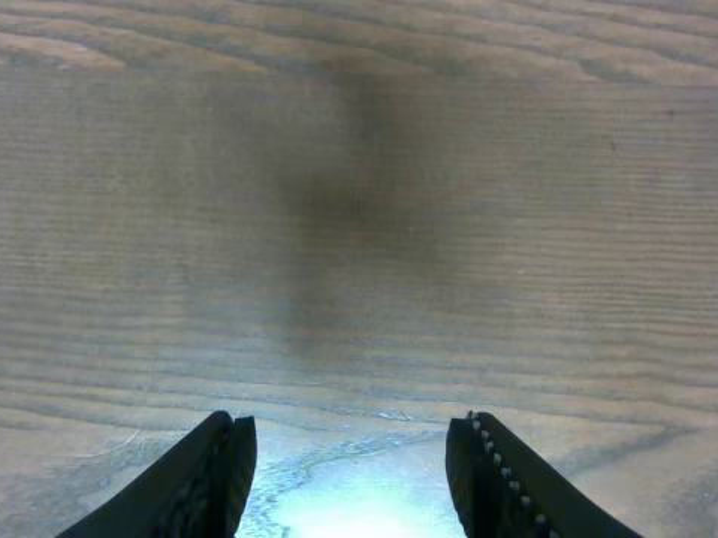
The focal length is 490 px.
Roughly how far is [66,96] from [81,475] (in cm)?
18.5

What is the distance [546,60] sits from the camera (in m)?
0.26

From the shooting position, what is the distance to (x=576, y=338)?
240mm

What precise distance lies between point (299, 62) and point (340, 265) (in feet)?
0.36

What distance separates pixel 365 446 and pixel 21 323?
0.567 feet

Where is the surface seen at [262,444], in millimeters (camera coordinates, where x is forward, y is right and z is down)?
(225, -45, 82)

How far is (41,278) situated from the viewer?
0.23m

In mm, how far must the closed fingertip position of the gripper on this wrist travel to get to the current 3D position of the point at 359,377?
138

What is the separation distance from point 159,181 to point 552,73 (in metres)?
0.21

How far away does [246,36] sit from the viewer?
253mm

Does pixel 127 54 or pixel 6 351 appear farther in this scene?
pixel 127 54

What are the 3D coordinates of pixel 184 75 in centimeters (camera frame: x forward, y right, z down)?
(24.8, -9.0, -10.0)

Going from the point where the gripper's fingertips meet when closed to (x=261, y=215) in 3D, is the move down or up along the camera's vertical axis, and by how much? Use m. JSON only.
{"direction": "up", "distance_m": 0.060}

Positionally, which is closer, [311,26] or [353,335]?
[353,335]

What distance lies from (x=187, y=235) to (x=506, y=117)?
174 millimetres

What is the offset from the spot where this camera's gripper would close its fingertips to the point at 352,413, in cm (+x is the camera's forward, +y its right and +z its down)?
(13.4, -0.1, 3.4)

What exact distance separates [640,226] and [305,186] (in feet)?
0.57

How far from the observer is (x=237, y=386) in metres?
0.23

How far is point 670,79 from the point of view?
262mm

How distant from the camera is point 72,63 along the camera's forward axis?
0.806ft

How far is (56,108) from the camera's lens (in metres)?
0.24

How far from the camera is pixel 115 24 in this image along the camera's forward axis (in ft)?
0.82

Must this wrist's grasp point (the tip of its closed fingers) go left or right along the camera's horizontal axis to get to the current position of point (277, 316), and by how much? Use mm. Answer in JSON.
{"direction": "left", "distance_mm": 37}

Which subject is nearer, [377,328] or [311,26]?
[377,328]

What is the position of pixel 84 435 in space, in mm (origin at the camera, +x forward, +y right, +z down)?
(221, -127, 77)
